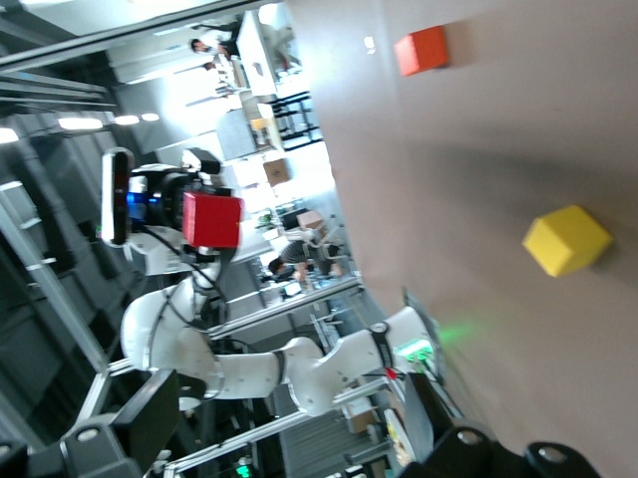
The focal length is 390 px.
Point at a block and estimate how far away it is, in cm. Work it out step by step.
Position in the image: (565, 239)
Edges: (540, 264), (590, 215)
Apparent span = sqrt((590 - 540)^2 + (264 - 215)^2) = 70 px
Physical span: about 6.9 cm
Distance = focal length * physical span / apparent span = 390 * 6.9 / 70 = 38.4 cm
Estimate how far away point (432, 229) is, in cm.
79.5
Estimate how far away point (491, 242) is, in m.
0.594
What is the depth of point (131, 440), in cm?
11.3
